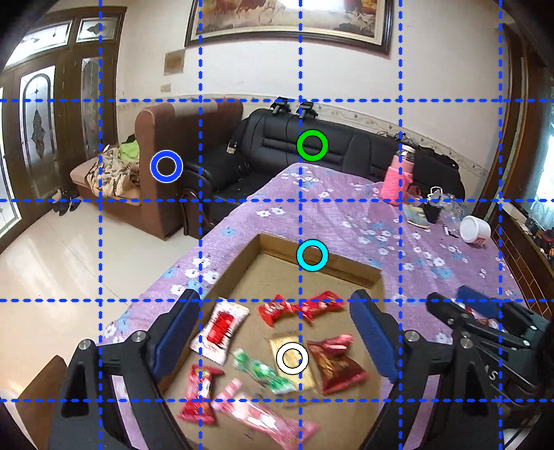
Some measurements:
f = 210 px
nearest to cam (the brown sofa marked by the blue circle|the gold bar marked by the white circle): the gold bar
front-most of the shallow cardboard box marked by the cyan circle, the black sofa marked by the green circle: the shallow cardboard box
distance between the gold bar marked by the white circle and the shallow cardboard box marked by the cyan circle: 16.1 cm
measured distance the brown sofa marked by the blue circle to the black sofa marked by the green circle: 100.1 cm
